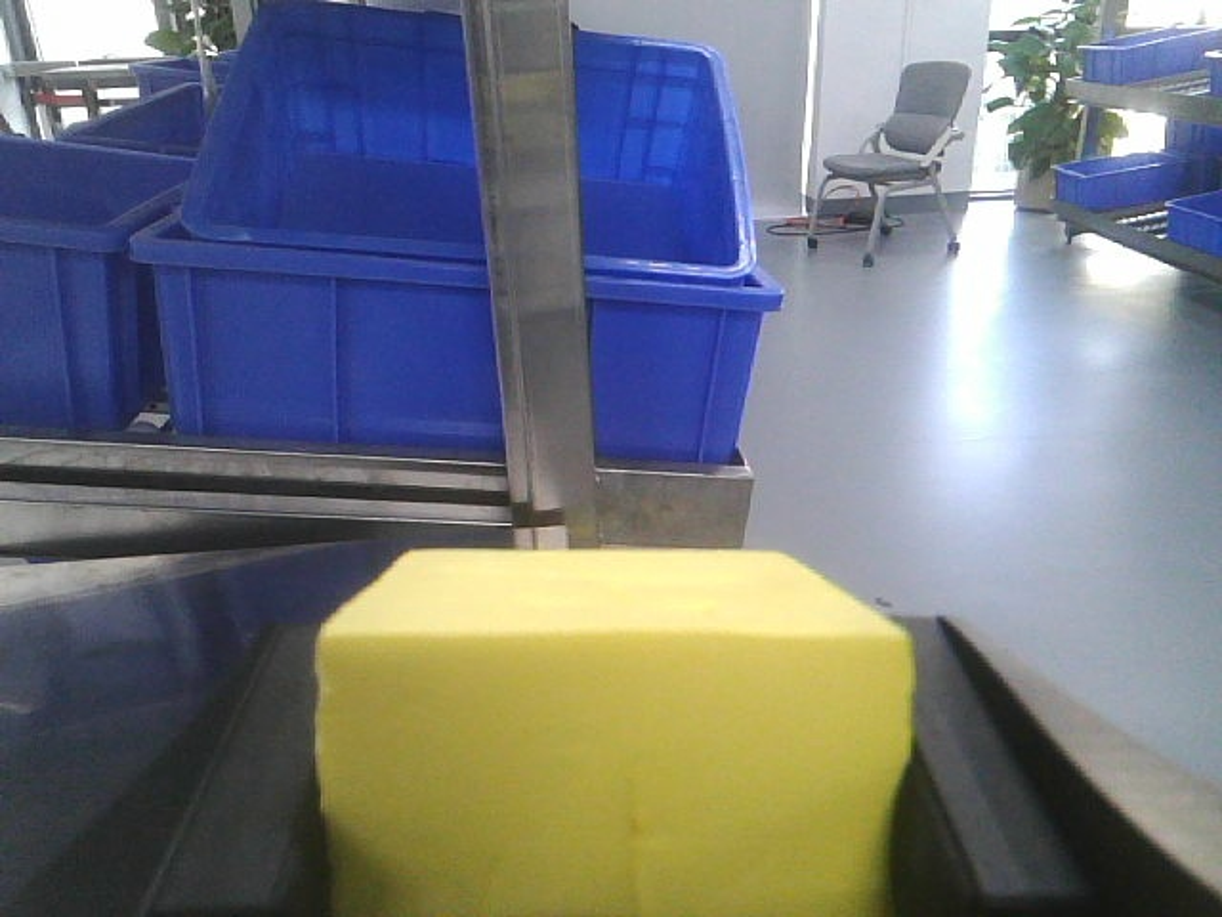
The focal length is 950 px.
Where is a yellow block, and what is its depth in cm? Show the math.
Location: (566, 734)
Opposite edges: (319, 733), (909, 733)
Apparent span = 909 - 319 = 590 px
Actual span ≈ 5.2 cm
Distance = focal length × actual span / apparent span = 950 × 5.2 / 590 = 8.4 cm
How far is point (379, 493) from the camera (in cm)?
70.8
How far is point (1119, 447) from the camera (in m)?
2.395
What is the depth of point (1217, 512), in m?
2.065
